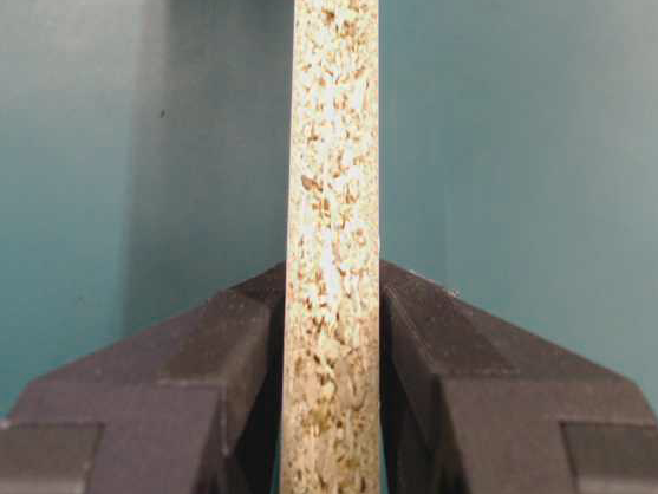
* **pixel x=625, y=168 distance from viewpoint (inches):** 7.4
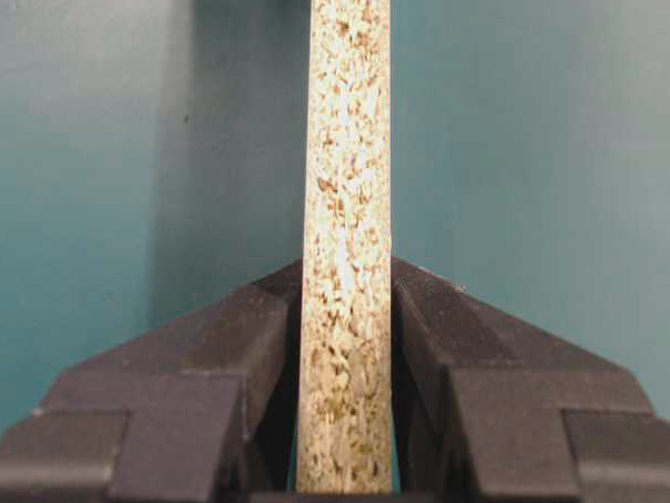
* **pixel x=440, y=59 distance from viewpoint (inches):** 7.6
